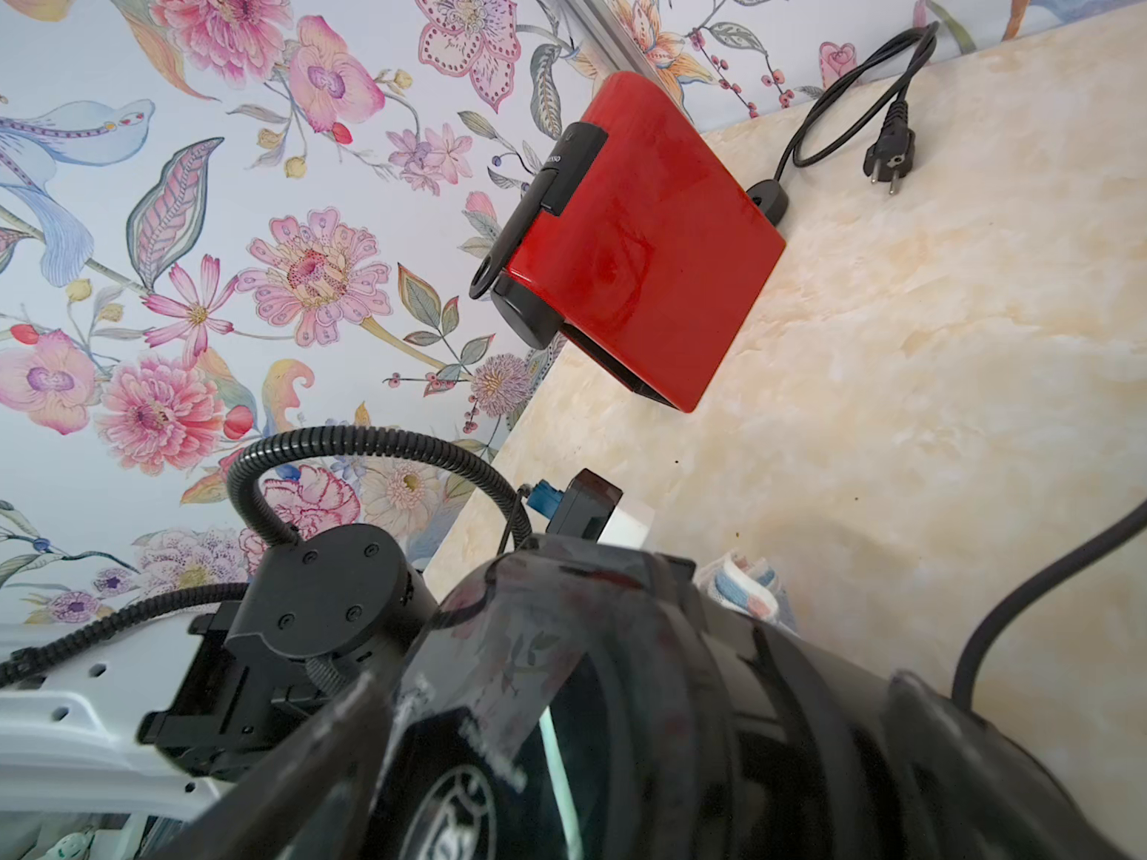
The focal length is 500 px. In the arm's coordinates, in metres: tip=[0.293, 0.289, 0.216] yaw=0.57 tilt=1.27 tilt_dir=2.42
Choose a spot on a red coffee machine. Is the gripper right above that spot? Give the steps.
Red coffee machine: at (634, 245)
Going straight down, the gripper lands at: (959, 805)
Error right in the image ≈ -0.078 m
Error up in the image ≈ 0.338 m
Image right, in the arm's axes = (cos(yaw), sin(yaw)) = (cos(0.57), sin(0.57)) = (0.842, 0.540)
Image up, in the arm's axes = (-sin(yaw), cos(yaw)) = (-0.540, 0.842)
Move = error right × image right + error up × image up = -0.078 × (0.842, 0.540) + 0.338 × (-0.540, 0.842) = (-0.248, 0.242) m
Target = tip + move = (0.293, 0.289) + (-0.248, 0.242) = (0.045, 0.531) m
Distance to move = √((-0.248)² + 0.242²) = 0.347 m
Lined up (within 0.02 m)? 0.347 ≥ 0.02, so no
